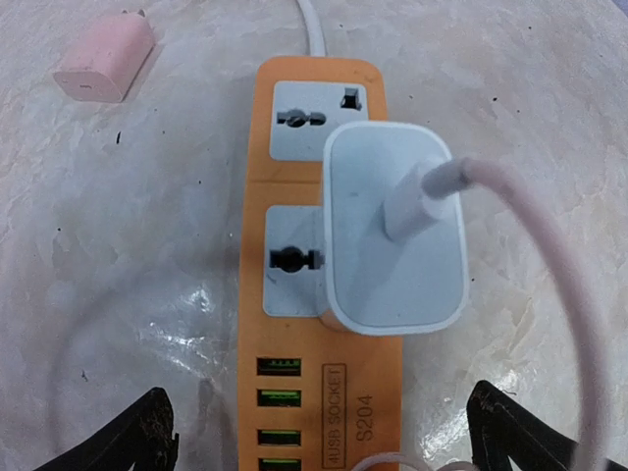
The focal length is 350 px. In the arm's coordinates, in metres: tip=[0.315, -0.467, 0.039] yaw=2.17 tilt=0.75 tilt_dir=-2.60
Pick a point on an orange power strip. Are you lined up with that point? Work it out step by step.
Orange power strip: at (319, 388)
Going straight down, the gripper lands at: (319, 407)
Error right in the image ≈ 0.000 m
Error up in the image ≈ 0.006 m
Image right, in the arm's axes = (cos(yaw), sin(yaw)) = (cos(2.17), sin(2.17)) = (-0.564, 0.826)
Image up, in the arm's axes = (-sin(yaw), cos(yaw)) = (-0.826, -0.564)
Move = error right * image right + error up * image up = 0.000 * (-0.564, 0.826) + 0.006 * (-0.826, -0.564) = (-0.005, -0.003) m
Goal = tip + move = (0.315, -0.467) + (-0.005, -0.003) = (0.310, -0.470) m
Distance to move = sqrt((-0.005)^2 + (-0.003)^2) = 0.006 m
Lined up (within 0.02 m)? 0.006 < 0.02, so yes
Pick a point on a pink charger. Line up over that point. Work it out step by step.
Pink charger: at (101, 64)
Going straight down, the gripper lands at: (319, 407)
Error right in the image ≈ -0.098 m
Error up in the image ≈ 0.136 m
Image right, in the arm's axes = (cos(yaw), sin(yaw)) = (cos(2.17), sin(2.17)) = (-0.564, 0.826)
Image up, in the arm's axes = (-sin(yaw), cos(yaw)) = (-0.826, -0.564)
Move = error right * image right + error up * image up = -0.098 * (-0.564, 0.826) + 0.136 * (-0.826, -0.564) = (-0.057, -0.158) m
Goal = tip + move = (0.315, -0.467) + (-0.057, -0.158) = (0.258, -0.625) m
Distance to move = sqrt((-0.057)^2 + (-0.158)^2) = 0.168 m
Lined up before the move (within 0.02 m)? 0.168 >= 0.02, so no
